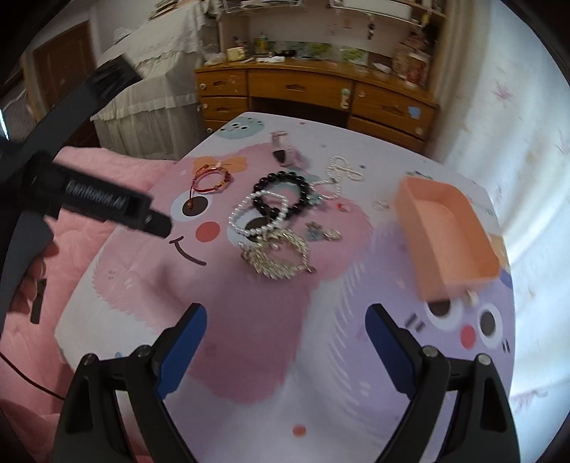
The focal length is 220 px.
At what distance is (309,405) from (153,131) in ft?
5.357

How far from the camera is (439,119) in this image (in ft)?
1.853

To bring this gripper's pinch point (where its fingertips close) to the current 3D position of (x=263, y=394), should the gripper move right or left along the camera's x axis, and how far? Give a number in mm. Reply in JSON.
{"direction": "left", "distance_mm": 23}

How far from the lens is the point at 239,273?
23.8cm

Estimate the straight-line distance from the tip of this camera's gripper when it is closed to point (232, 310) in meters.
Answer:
0.107

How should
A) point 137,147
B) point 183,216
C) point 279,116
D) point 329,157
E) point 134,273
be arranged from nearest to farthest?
1. point 134,273
2. point 183,216
3. point 329,157
4. point 279,116
5. point 137,147

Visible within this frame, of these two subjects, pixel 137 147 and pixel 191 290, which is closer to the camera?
pixel 191 290

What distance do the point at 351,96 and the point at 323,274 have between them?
80.1cm

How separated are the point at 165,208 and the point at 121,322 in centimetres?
18.1

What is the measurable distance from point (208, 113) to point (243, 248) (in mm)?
1138

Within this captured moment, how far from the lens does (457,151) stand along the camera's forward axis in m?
0.405

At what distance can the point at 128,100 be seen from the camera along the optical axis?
37.35 inches

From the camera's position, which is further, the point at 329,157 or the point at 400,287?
the point at 329,157

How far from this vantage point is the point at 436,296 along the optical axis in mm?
202

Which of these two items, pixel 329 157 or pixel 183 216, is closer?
pixel 183 216

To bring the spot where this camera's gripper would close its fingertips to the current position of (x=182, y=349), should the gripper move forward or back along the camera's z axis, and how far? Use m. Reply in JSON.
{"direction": "back", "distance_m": 0.049}

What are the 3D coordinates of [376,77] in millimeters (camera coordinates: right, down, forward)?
(377, -707, 656)

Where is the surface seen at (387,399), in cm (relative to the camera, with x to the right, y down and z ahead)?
(9.9, 15.2, 15.8)

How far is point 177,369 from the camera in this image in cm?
7.3

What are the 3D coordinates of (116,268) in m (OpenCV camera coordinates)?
(-0.239, 0.032, 0.238)

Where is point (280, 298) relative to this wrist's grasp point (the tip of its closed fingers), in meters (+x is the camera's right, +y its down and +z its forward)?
(-0.007, 0.018, 0.093)

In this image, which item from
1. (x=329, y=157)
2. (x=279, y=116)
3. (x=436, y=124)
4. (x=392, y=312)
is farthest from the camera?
(x=436, y=124)

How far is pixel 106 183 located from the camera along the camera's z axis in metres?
0.083

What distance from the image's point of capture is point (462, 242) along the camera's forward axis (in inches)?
10.22

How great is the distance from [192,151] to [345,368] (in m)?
0.449

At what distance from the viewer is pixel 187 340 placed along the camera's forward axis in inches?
3.37

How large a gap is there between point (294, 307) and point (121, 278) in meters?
0.231
